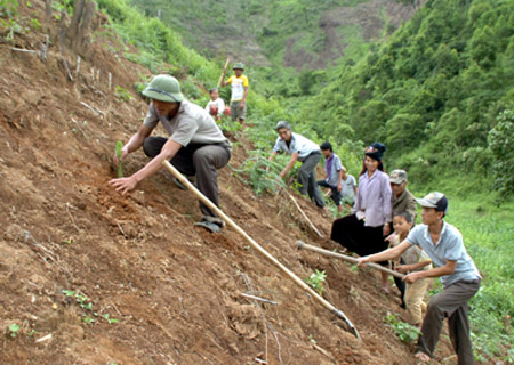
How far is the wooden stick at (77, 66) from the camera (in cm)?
496.5
